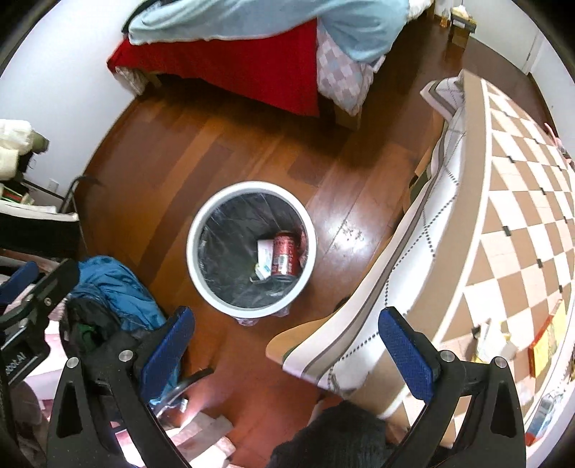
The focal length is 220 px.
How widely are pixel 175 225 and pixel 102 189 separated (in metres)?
0.753

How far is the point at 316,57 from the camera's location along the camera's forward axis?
1.344 feet

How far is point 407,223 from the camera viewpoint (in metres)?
0.257

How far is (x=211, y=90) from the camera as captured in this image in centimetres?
91.2

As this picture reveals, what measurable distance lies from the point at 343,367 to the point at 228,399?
0.629 metres

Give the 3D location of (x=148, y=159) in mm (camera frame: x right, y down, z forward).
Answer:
(-690, -425, 899)

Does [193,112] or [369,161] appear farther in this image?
[193,112]

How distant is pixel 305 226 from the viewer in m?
0.375

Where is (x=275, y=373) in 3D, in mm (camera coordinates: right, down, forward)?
(-32, 390, 588)

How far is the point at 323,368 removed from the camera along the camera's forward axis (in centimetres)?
19.1

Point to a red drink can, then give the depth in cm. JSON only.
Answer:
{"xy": [284, 253], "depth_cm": 51.5}

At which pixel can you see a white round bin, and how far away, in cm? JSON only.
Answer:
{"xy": [196, 230], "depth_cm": 41.6}

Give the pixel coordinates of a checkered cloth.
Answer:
[510, 201]

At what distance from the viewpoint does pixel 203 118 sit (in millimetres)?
867

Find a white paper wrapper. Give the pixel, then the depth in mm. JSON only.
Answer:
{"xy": [265, 257], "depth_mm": 593}

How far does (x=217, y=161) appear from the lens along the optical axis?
78.8 cm

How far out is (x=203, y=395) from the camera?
611mm

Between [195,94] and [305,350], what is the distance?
1.283 m

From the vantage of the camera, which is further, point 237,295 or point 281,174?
point 281,174

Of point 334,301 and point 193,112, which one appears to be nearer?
point 334,301

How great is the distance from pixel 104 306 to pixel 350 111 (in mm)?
912
